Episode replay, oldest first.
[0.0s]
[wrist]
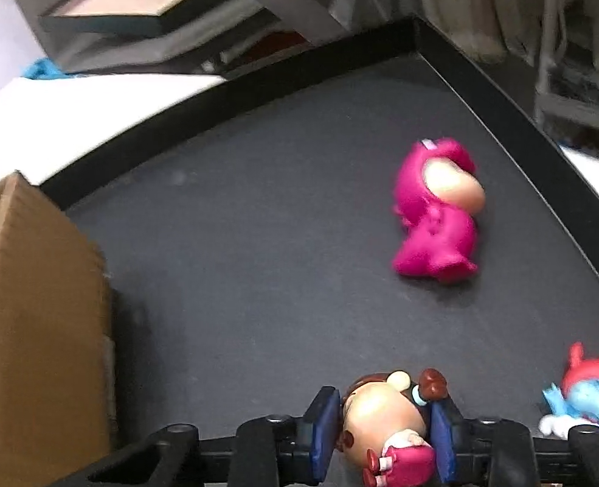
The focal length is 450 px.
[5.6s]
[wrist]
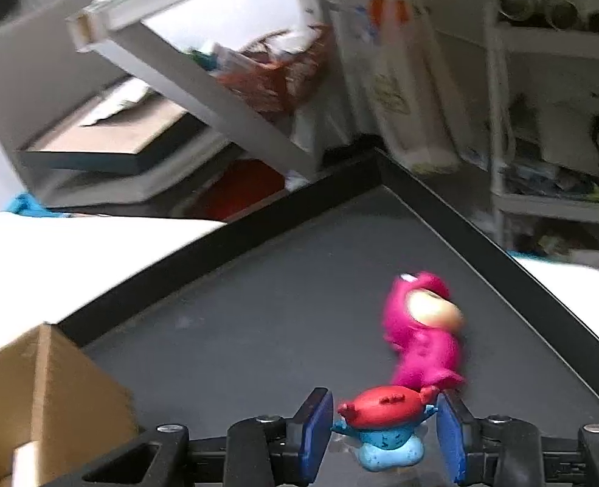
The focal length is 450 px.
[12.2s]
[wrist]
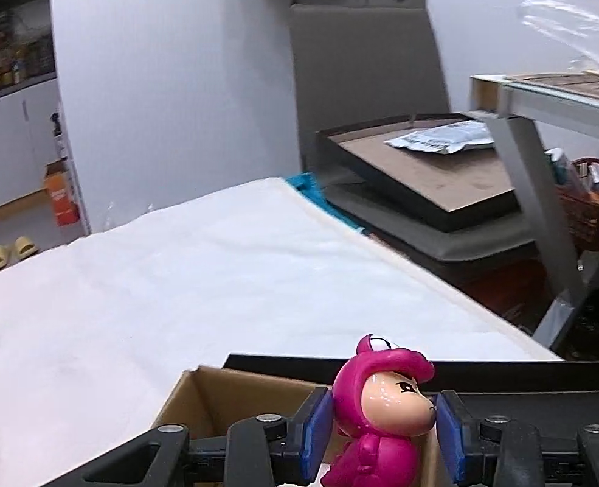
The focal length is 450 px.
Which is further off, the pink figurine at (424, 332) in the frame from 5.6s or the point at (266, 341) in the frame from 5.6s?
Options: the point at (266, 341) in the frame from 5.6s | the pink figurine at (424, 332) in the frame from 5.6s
the point at (266, 341) in the frame from 5.6s
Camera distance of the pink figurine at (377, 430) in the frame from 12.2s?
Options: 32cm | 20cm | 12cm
12cm
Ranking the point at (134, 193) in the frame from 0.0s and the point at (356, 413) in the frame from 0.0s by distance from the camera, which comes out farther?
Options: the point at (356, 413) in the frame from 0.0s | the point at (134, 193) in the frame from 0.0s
the point at (134, 193) in the frame from 0.0s
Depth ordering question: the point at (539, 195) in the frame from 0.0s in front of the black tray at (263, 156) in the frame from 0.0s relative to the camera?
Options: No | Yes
Yes
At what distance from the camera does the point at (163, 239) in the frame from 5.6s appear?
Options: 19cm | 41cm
41cm
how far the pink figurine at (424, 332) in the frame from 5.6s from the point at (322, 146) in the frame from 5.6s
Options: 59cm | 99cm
59cm
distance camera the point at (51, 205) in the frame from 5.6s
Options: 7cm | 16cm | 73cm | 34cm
73cm
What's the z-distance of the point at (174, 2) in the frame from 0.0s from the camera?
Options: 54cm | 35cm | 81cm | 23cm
54cm
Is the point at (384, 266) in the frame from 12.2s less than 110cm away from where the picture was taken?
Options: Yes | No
Yes
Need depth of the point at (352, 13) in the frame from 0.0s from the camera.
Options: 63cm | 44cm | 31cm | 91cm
63cm
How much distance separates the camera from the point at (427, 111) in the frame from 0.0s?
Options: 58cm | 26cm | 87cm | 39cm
26cm
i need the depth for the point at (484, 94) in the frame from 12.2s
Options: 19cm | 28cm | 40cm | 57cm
40cm
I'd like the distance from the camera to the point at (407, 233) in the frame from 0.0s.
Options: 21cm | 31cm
21cm
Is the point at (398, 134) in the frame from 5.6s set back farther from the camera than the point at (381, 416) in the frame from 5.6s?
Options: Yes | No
Yes
